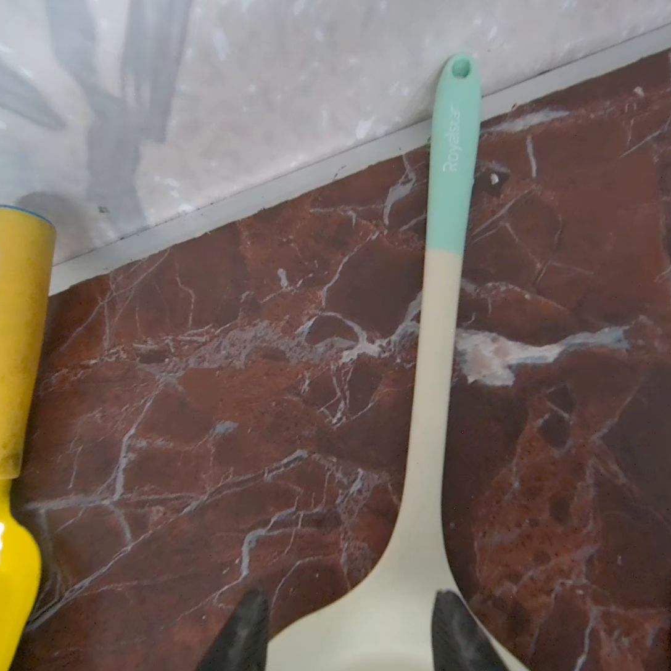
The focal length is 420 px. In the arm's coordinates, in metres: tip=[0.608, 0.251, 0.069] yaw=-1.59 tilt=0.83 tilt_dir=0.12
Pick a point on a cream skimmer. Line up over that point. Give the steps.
Cream skimmer: at (432, 358)
Going straight down, the gripper lands at: (368, 588)
Error right in the image: about 0.024 m
Error up in the image: about 0.071 m
Image right, in the arm's axes = (cos(yaw), sin(yaw)) = (cos(-1.59), sin(-1.59)) = (-0.019, -1.000)
Image up, in the arm's axes = (-sin(yaw), cos(yaw)) = (1.000, -0.019)
Move = error right * image right + error up * image up = 0.024 * (-0.019, -1.000) + 0.071 * (1.000, -0.019) = (0.071, -0.025) m
Goal = tip + move = (0.608, 0.251) + (0.071, -0.025) = (0.679, 0.226) m
Distance to move = sqrt(0.071^2 + (-0.025)^2) = 0.075 m
Lined up to begin with (within 0.02 m)? 0.075 >= 0.02, so no
